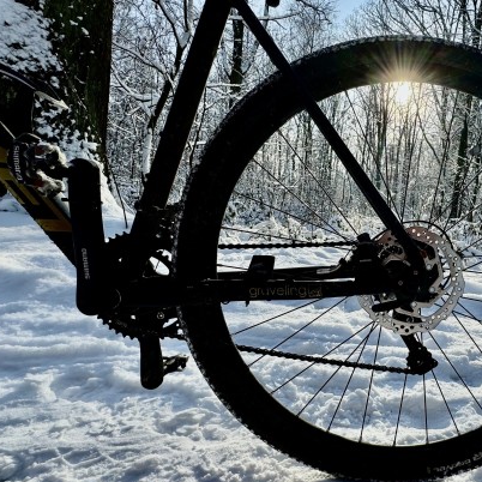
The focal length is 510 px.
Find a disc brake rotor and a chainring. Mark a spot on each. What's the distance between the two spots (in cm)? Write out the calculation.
Disc brake rotor: pixel (433, 293), depth ≈ 69.7 cm
Chainring: pixel (150, 314), depth ≈ 70.6 cm
Gap in the image plane ≈ 38.8 cm
Depth gap = 70.6 − 69.7 = 0.9 cm
Total distance = √(gap in the image plane² + depth gap²) = √(38.8² + 0.9²) = 38.8 cm
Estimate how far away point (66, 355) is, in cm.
104.7
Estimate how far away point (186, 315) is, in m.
0.672
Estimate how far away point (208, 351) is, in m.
0.675
